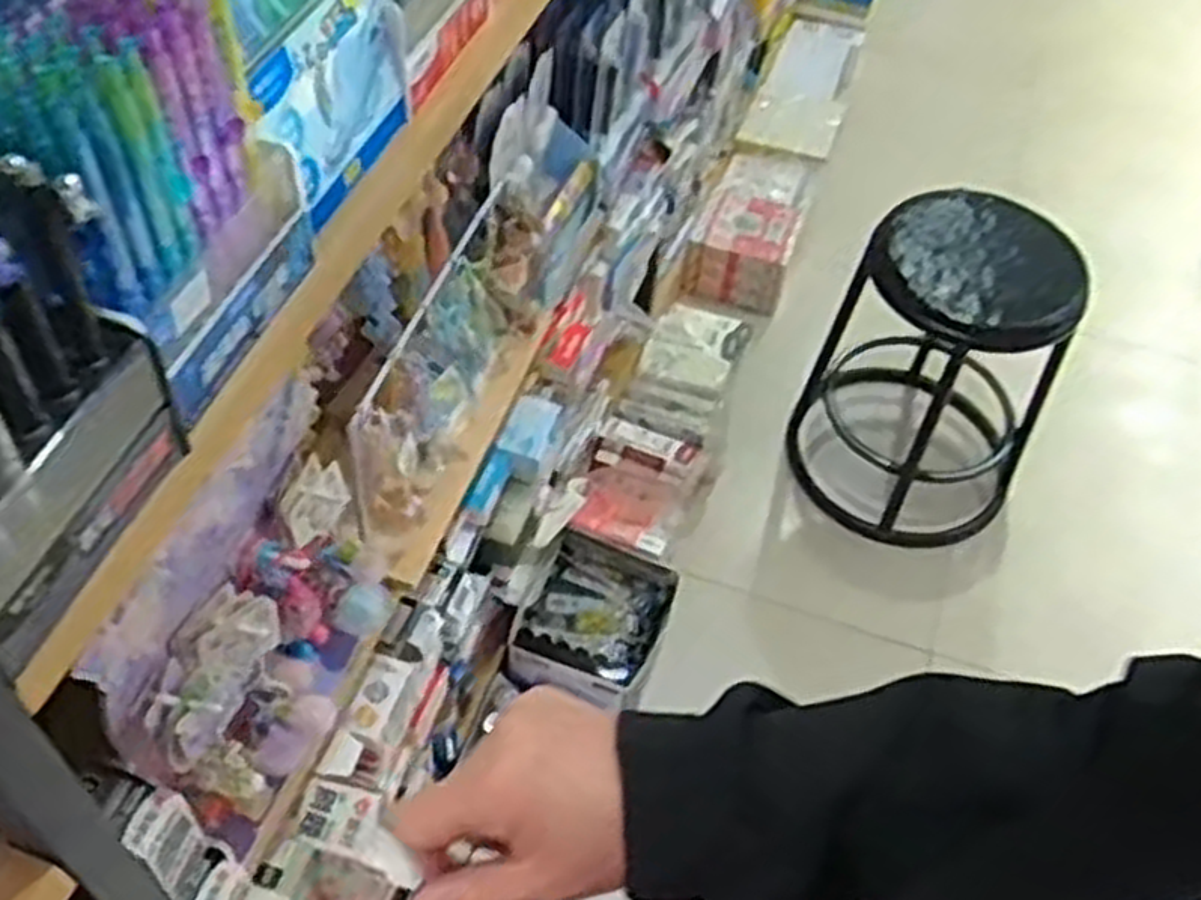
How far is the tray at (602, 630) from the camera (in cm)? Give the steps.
Endpoints: (580, 533), (523, 688)
True size ≈ 21.9 cm
Size in pixels = √((580 − 523)² + (688 − 533)²) = 165 px
Focal length ≈ 1130 px
Depth = focal length × true size ÷ size in pixels = 1130 × 21.9 ÷ 165 = 150.0 cm
